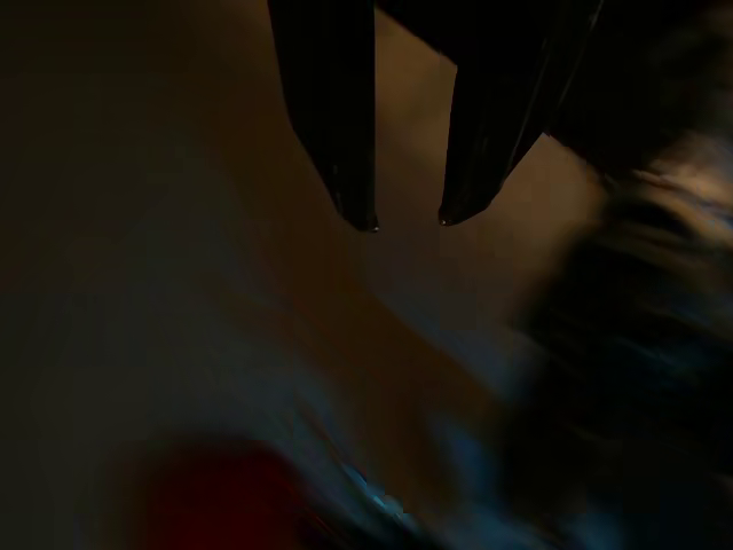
Is pixel <306, 143> more distant from the camera than 0.15 m?
nope

